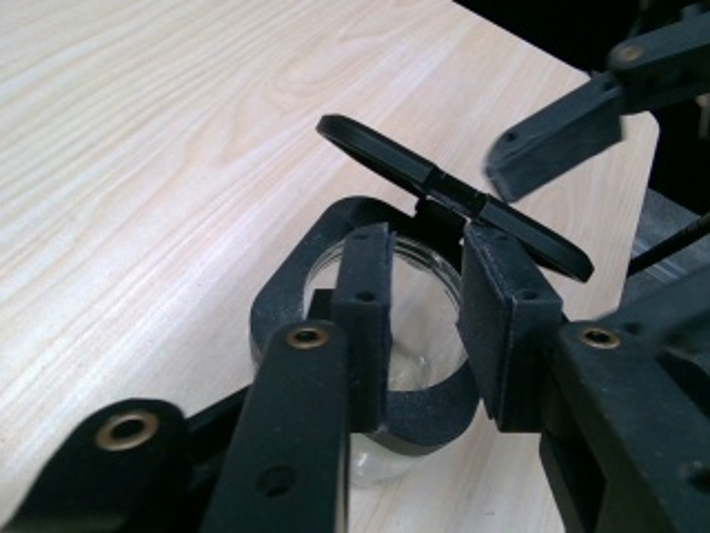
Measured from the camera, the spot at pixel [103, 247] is 9.4 inches away.
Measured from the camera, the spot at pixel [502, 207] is 5.8 inches away.
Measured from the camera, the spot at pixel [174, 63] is 12.6 inches away.
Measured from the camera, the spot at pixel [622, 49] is 5.0 inches away.
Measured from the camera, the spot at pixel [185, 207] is 10.2 inches away.
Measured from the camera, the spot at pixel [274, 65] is 13.4 inches away.
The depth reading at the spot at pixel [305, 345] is 2.9 inches.
